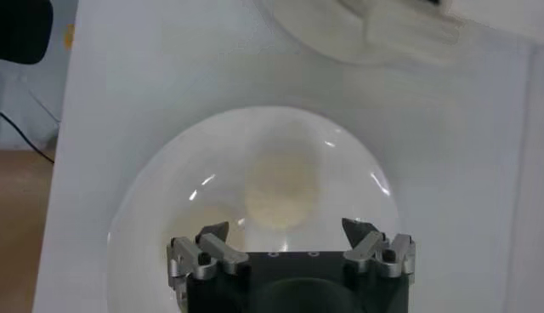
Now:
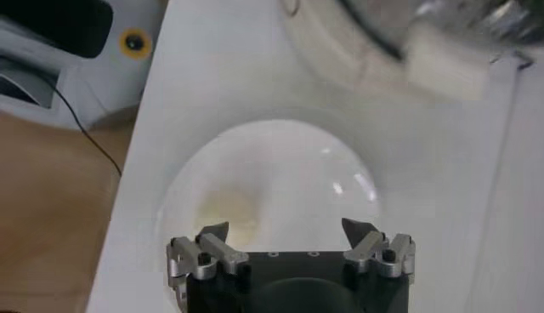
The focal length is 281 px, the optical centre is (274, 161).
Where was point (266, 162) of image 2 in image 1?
[249, 165]
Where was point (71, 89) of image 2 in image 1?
[13, 104]
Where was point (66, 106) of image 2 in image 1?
[11, 126]
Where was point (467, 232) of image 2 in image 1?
[498, 219]
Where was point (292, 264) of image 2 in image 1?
on the gripper
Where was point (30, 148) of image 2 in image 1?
out of view
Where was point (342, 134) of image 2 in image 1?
[341, 119]
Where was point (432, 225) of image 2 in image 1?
[458, 217]
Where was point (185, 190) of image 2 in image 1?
[143, 216]
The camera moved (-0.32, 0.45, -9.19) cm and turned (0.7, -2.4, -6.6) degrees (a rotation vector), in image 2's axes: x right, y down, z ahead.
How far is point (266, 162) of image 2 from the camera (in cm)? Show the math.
Same point in image 1: (249, 165)
Lens distortion: small
Corrected for the turn = (249, 165) rotated by (-0.7, 2.4, 6.6) degrees = (260, 166)
Parallax in x = 260 - 266 = -6 px, too small to triangulate
Estimated depth ≈ 38.5 cm
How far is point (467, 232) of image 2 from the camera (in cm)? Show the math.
Same point in image 1: (498, 219)
Lens distortion: small
Corrected for the turn = (498, 219) rotated by (-0.7, 2.4, 6.6) degrees = (510, 252)
Parallax in x = 510 - 467 = 43 px
Pixels from centre = 510 - 274 = 236 px
Depth = (focal length × move right - pixels from centre × move ahead) / parallax = (281 × (-0.32) - 236 × (-9.19)) / 43 = (-89.92 - (-2168.84)) / 43 = 2078.92 / 43 = 48.3 cm
